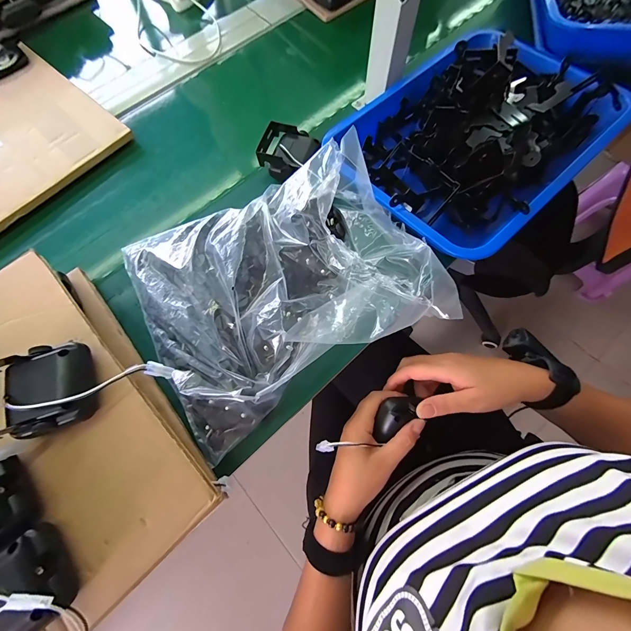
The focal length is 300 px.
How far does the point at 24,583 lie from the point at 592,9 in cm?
96.5

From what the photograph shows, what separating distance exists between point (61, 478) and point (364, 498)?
0.909 ft

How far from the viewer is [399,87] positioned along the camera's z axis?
17.18 inches

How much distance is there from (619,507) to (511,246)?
0.430 meters

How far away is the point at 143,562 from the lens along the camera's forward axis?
9.49 inches

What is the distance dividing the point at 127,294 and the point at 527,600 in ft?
1.503

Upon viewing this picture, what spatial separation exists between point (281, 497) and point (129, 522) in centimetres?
87.5

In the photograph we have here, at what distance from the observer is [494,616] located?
164 mm

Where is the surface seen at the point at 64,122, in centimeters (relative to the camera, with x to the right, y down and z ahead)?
(-39.7, -30.5, 47.1)

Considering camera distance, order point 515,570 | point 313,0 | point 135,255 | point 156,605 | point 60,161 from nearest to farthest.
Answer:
point 515,570 → point 135,255 → point 60,161 → point 313,0 → point 156,605

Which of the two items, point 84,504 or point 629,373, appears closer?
point 84,504

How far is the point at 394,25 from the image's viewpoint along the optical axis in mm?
382

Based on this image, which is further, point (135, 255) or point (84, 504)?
point (135, 255)

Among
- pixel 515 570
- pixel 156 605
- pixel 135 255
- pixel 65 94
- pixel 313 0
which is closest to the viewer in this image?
pixel 515 570

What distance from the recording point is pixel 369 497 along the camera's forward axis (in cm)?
30.3

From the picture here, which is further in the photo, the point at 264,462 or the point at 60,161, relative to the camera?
the point at 264,462

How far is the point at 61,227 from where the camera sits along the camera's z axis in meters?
0.422

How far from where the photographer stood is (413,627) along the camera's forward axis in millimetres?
188

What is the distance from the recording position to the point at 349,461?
321 mm

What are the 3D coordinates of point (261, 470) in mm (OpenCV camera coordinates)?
(-184, 533, 1025)

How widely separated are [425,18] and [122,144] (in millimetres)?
788

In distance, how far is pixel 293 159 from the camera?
16.08 inches

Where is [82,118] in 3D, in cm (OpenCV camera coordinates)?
(-36.6, -31.0, 47.0)
